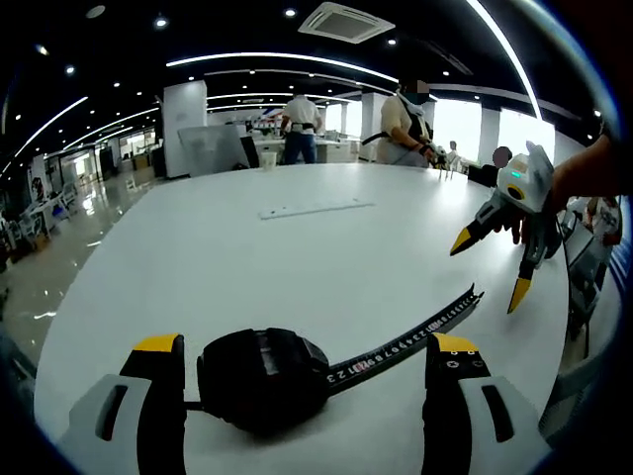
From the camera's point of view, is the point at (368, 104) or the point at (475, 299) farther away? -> the point at (368, 104)
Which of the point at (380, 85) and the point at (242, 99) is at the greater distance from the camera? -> the point at (242, 99)
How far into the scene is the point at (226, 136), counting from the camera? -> approximately 1.10 m
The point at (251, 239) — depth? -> approximately 0.37 m
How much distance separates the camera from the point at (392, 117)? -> approximately 1.31 m
